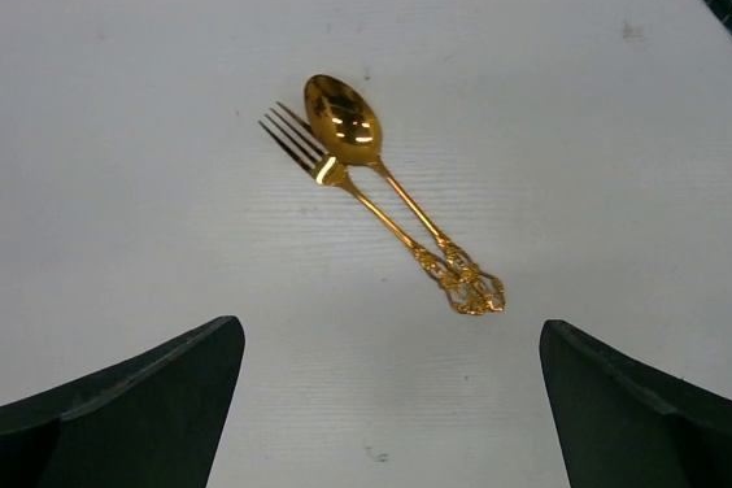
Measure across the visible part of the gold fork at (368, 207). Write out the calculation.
Actual span ≈ 21.0 cm
Endpoints: (266, 113), (482, 313)
Apparent span = √((482 − 266)² + (313 − 113)²) = 294 px
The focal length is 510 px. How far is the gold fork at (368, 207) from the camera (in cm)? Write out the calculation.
Depth = focal length × actual span / apparent span = 510 × 21.0 / 294 = 36.4 cm
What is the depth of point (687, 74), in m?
0.361
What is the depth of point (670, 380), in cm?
9.6
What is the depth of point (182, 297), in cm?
36.4
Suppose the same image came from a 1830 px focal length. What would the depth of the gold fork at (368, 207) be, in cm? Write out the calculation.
Depth = focal length × actual span / apparent span = 1830 × 21.0 / 294 = 130.7 cm
